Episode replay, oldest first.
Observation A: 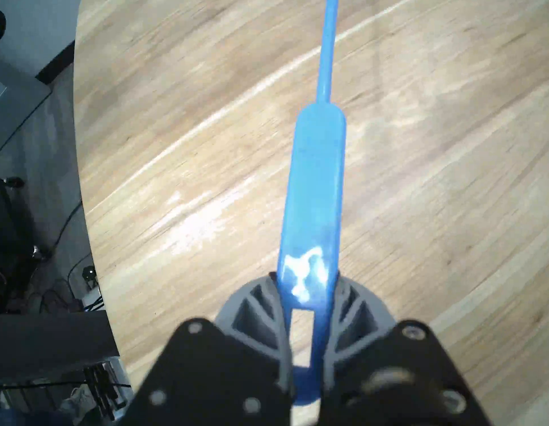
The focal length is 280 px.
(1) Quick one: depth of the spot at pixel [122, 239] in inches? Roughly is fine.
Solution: 11
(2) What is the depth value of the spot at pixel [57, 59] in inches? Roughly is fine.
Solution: 61
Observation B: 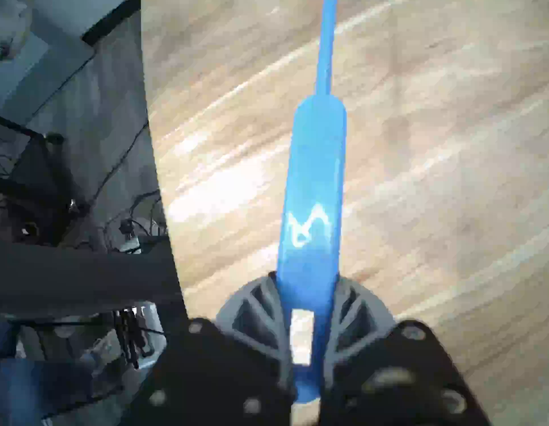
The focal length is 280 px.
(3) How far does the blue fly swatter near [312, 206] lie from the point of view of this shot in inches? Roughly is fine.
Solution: 4
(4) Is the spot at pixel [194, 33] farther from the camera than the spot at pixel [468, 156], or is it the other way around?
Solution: spot at pixel [194, 33]
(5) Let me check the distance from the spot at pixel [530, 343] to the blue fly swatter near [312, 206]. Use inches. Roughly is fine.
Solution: 8
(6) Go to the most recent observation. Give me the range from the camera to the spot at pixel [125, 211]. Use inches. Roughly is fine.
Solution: 52
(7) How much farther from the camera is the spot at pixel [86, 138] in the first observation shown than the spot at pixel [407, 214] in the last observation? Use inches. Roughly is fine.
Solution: 4
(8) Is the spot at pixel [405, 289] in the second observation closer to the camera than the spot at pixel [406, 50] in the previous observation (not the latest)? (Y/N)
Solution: Y
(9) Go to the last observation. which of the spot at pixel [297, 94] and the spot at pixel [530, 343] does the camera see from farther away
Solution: spot at pixel [297, 94]
